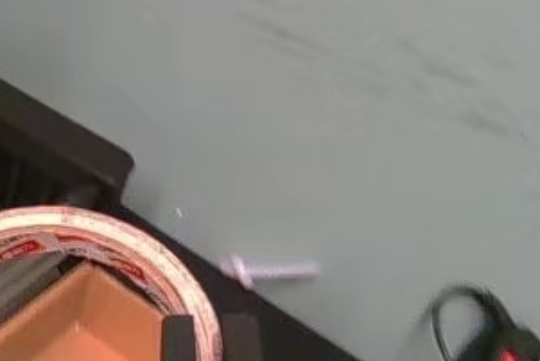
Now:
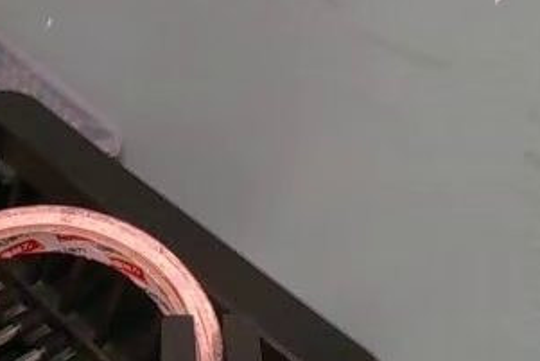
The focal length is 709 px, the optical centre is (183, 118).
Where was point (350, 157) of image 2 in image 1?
[128, 32]
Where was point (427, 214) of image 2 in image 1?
[181, 65]
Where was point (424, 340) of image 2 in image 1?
[192, 158]
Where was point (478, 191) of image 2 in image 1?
[207, 42]
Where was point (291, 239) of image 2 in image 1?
[99, 102]
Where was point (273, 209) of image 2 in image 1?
[84, 82]
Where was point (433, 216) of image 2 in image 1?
[184, 65]
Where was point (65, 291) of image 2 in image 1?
out of view
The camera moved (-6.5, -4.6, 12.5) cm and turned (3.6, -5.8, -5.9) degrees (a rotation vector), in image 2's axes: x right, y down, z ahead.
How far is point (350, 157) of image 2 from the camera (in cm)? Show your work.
Same point in image 1: (128, 32)
Lens distortion: small
With the camera's turn undone = (128, 32) rotated by (-3.6, 5.8, 5.9) degrees = (207, 76)
Shift in x = 207 - 350 = -143 px
Pixels from centre = 207 - 183 = 24 px
Depth = (focal length · move right - pixels from centre · move ahead) / shift = (709 · (-6.5) - 24 · 12.5) / (-143) = (-4608.5 - 300) / (-143) = -4908.5 / (-143) = 34.3 cm
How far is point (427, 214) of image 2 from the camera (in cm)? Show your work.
Same point in image 1: (181, 65)
Lens distortion: small
With the camera's turn undone = (181, 65) rotated by (-3.6, 5.8, 5.9) degrees = (256, 113)
Shift in x = 256 - 427 = -171 px
Pixels from centre = 256 - 183 = 73 px
Depth = (focal length · move right - pixels from centre · move ahead) / shift = (709 · (-6.5) - 73 · 12.5) / (-171) = (-4608.5 - 912.5) / (-171) = -5521 / (-171) = 32.3 cm
